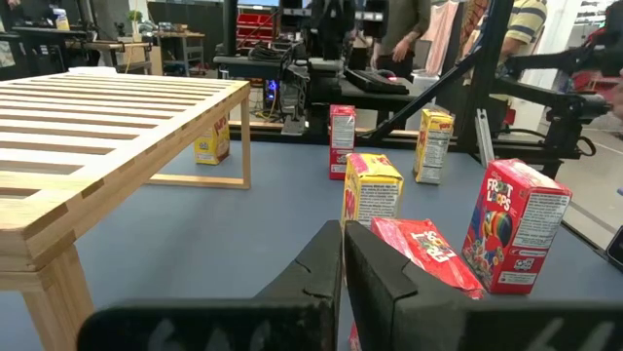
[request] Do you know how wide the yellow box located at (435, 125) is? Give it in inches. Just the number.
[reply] 2.2
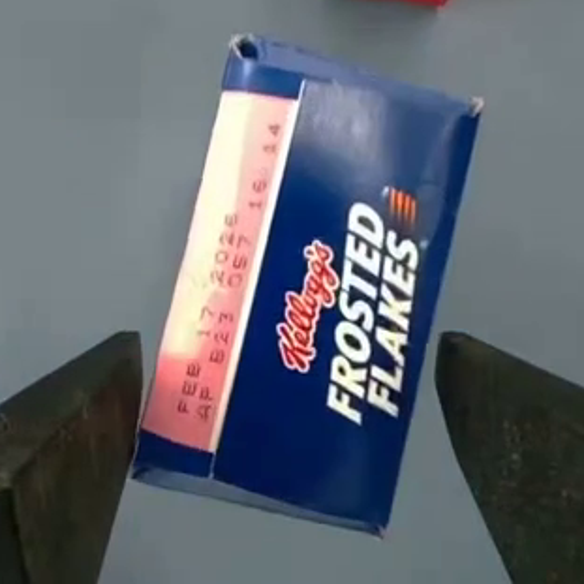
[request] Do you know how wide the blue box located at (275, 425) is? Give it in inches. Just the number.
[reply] 1.7
